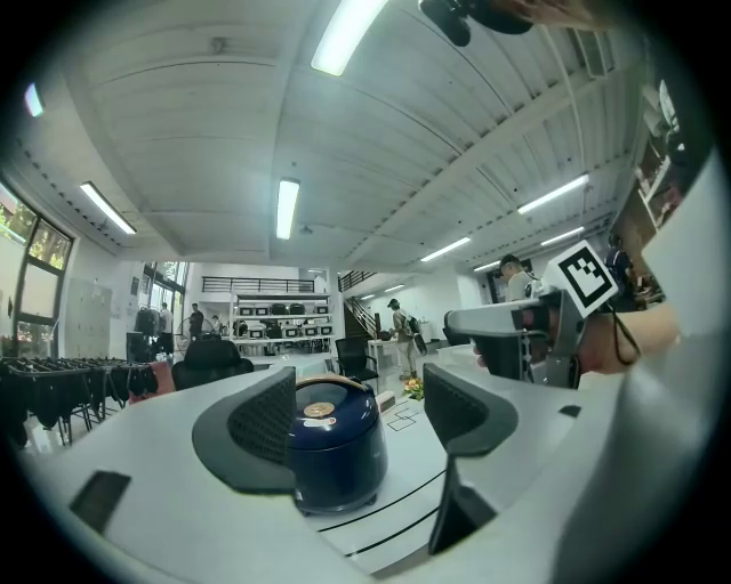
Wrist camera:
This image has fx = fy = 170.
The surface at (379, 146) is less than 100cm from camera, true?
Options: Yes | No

No

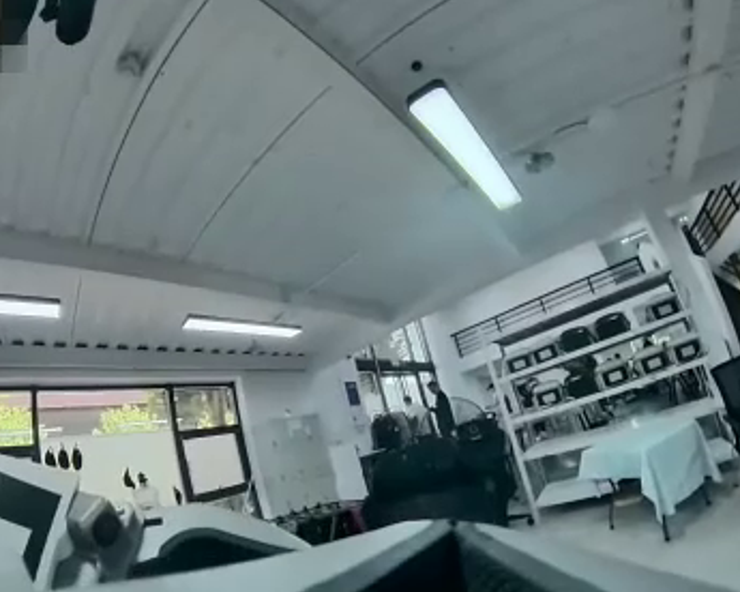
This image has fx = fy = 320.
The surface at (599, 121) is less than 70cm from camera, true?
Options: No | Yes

No

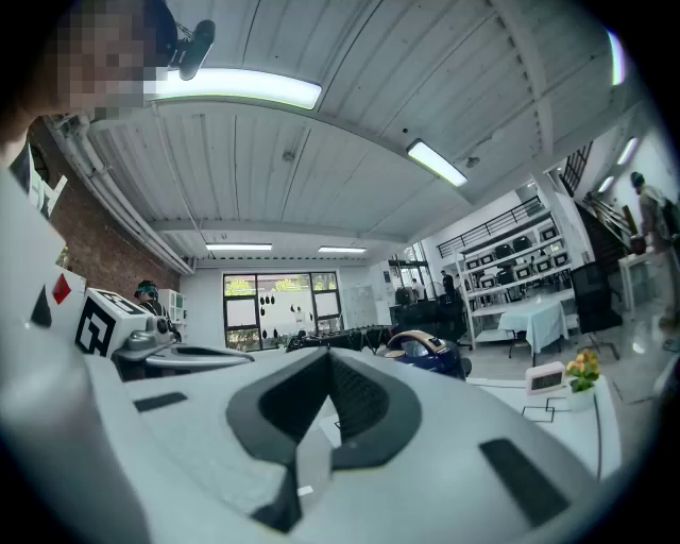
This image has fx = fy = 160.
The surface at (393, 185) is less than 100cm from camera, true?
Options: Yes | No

No

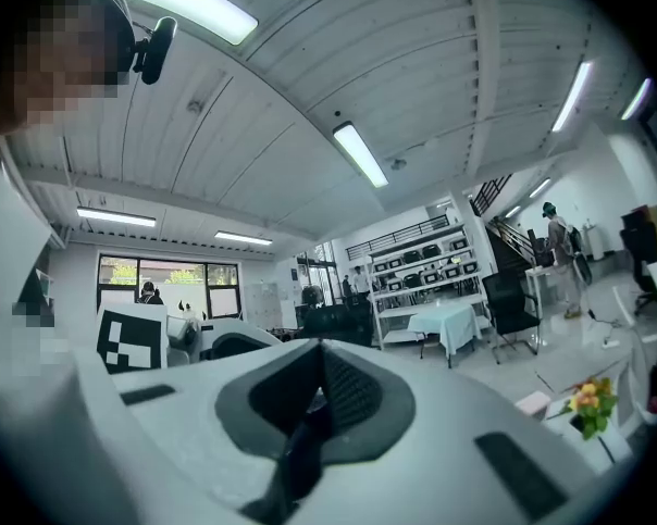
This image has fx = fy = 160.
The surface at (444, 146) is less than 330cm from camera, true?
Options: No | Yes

Yes

